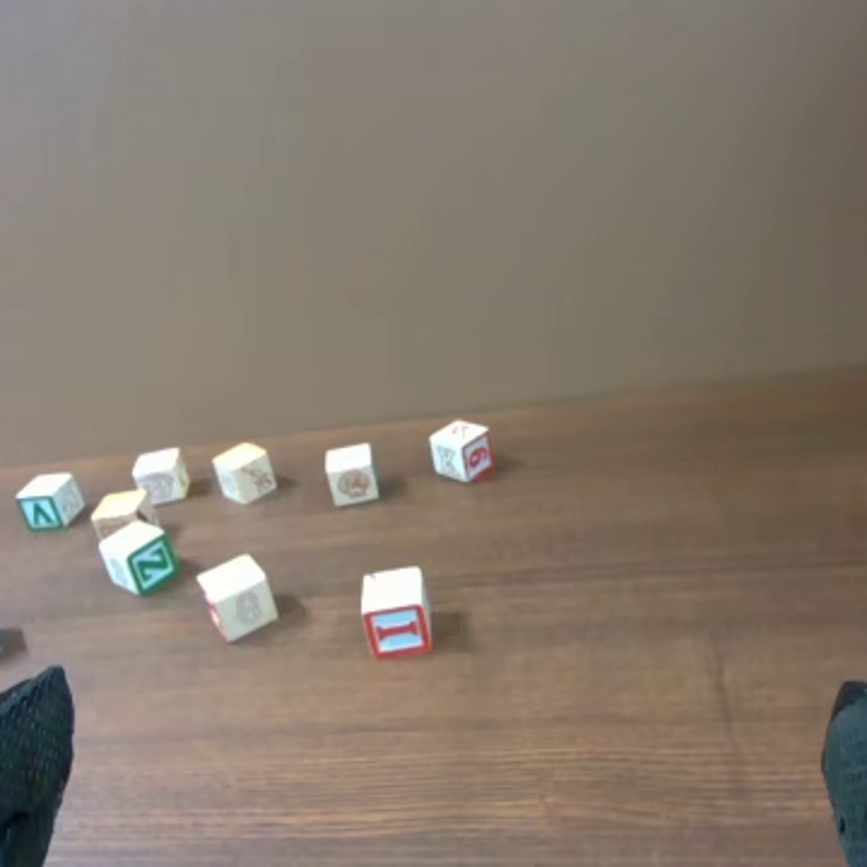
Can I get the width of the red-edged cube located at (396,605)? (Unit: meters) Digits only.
0.030
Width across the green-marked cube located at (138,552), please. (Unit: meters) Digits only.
0.040
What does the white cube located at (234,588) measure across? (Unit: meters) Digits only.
0.030
